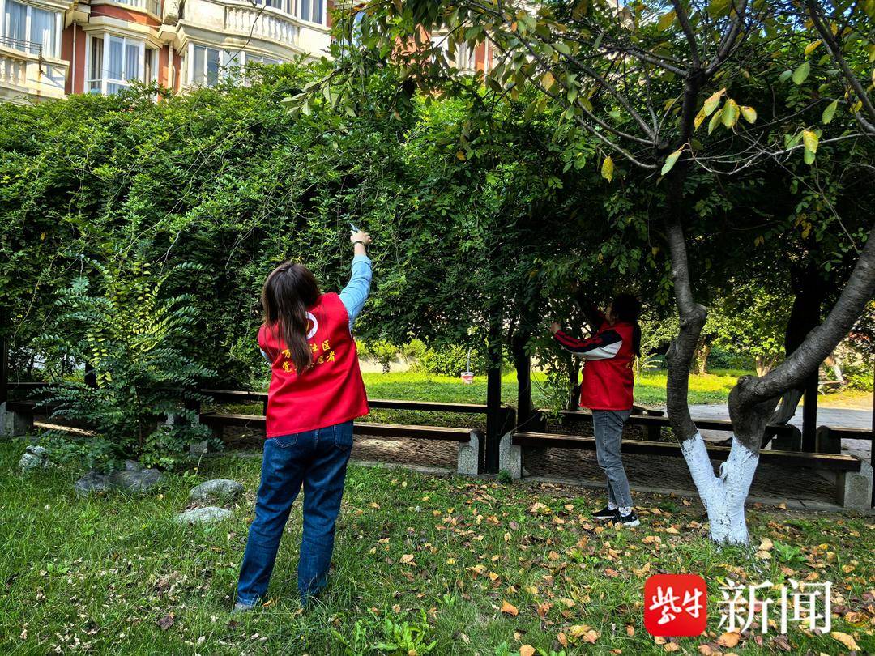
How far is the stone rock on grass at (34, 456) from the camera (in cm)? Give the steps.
Endpoints: (18, 462), (50, 462)
Actual size: about 30.9 cm
Size in the image = 50 - 18 = 32 px
Focal length: about 600 px
Depth = focal length * actual size / size in the image = 600 * 30.9 / 32 = 579.4 cm
